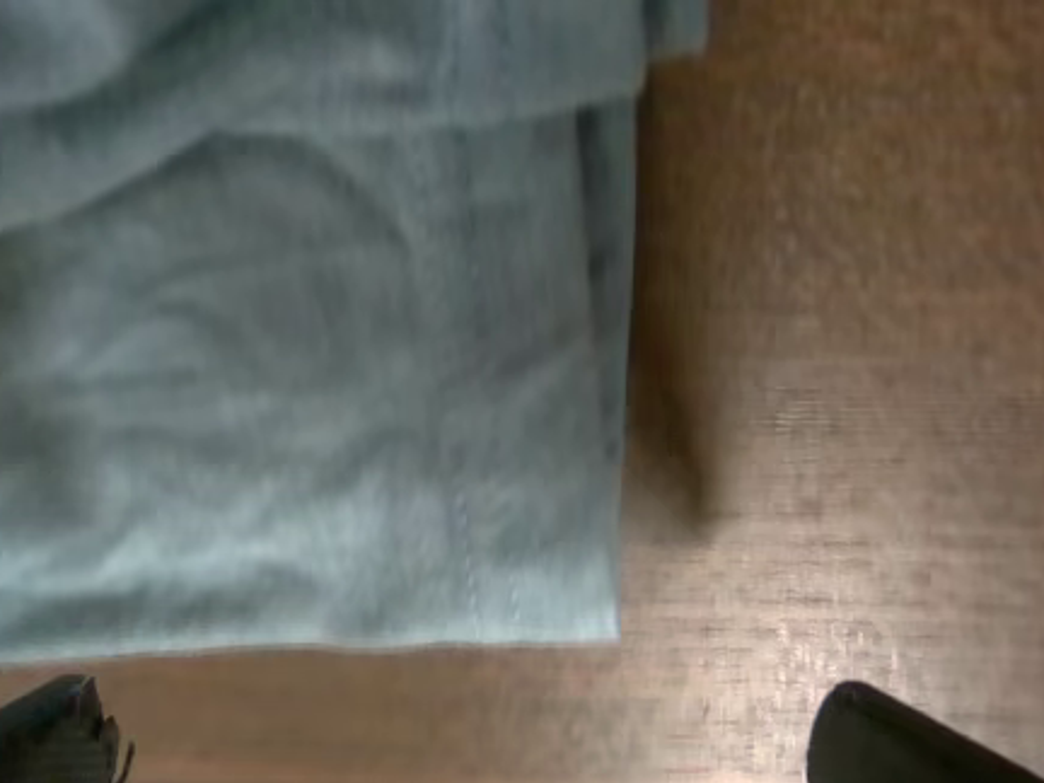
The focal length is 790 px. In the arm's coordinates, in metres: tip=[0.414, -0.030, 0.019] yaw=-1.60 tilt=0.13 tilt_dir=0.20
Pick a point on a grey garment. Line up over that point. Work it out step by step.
Grey garment: at (163, 267)
Spot straight below the gripper: (464, 604)
Error right in the image ≈ -0.042 m
Error up in the image ≈ 0.052 m
Image right, in the arm's axes = (cos(yaw), sin(yaw)) = (cos(-1.60), sin(-1.60)) = (-0.029, -1.000)
Image up, in the arm's axes = (-sin(yaw), cos(yaw)) = (1.000, -0.029)
Move = error right · image right + error up · image up = -0.042 · (-0.029, -1.000) + 0.052 · (1.000, -0.029) = (0.053, 0.040) m
New position = tip + move = (0.414, -0.030) + (0.053, 0.040) = (0.467, 0.010) m
Length of the move = √(0.053² + 0.040²) = 0.066 m
Lined up before the move (within 0.02 m)? 0.066 ≥ 0.02, so no
